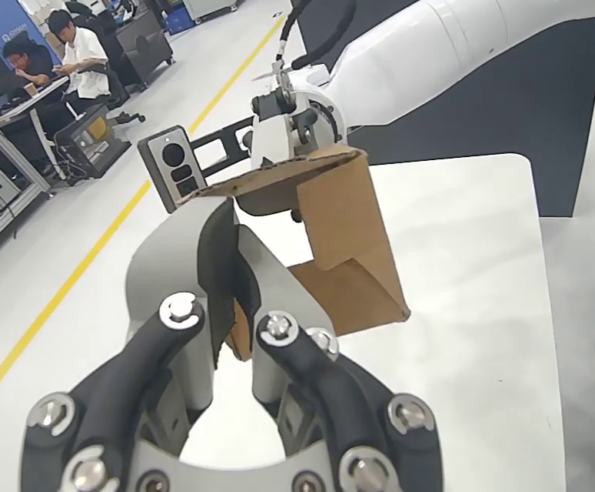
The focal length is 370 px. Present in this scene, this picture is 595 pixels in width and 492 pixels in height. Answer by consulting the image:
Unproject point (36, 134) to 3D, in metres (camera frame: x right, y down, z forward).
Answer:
(-2.058, -0.886, 2.565)

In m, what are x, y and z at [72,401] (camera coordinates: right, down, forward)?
(-0.043, 0.030, 0.065)

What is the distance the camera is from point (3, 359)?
5.416ft

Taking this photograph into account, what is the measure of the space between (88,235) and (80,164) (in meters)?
0.809

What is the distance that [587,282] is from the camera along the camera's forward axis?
47.39 inches

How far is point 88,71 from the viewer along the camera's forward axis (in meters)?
2.769

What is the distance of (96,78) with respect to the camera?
2826 millimetres

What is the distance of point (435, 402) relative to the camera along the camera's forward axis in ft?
1.451

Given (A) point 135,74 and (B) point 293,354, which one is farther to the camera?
(A) point 135,74

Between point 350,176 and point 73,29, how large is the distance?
369.5 cm

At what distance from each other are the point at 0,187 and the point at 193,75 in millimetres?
2123

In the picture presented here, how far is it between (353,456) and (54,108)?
339.2 centimetres

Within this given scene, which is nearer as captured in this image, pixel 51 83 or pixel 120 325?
pixel 120 325

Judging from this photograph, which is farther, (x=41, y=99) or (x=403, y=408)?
(x=41, y=99)

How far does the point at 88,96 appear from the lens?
2.787 metres

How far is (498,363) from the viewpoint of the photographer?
17.74 inches

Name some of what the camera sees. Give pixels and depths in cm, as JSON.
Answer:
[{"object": "carton", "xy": [347, 236], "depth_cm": 17.4}]

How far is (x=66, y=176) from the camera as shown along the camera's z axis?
106.32 inches
